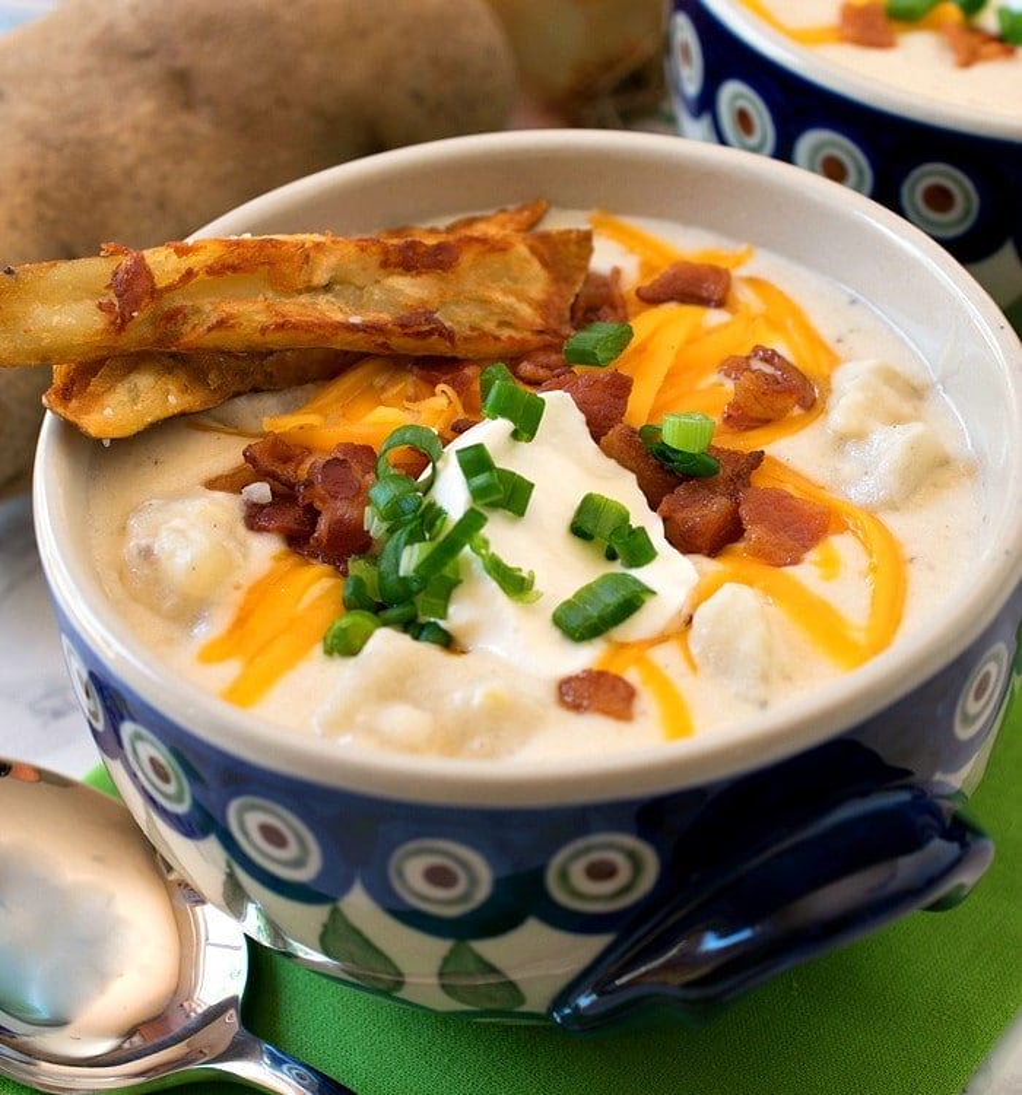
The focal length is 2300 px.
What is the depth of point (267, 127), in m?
0.468
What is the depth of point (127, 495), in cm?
34.4
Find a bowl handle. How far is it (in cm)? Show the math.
Location: (787, 904)
Opposite edges: (551, 1013), (971, 821)
Span in the image = √((971 − 551)² + (1013 − 821)²) = 462 px
Actual span ≈ 5.8 cm
Depth = focal length × actual span ÷ span in the image = 2300 × 5.8 ÷ 462 = 28.9 cm
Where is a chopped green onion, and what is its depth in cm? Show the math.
Location: (600, 605)
Opposite edges: (558, 627), (644, 583)
Span in the image = √((644 − 558)² + (627 − 583)²) = 97 px
Actual span ≈ 1.3 cm
Depth = focal length × actual span ÷ span in the image = 2300 × 1.3 ÷ 97 = 30.8 cm
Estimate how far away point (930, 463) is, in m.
0.340
